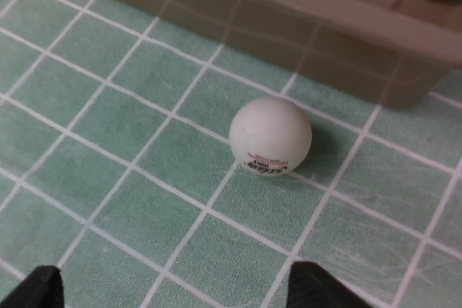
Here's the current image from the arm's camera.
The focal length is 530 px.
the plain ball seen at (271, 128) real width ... 3.9 centimetres.
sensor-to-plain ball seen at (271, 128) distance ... 25.1 centimetres.
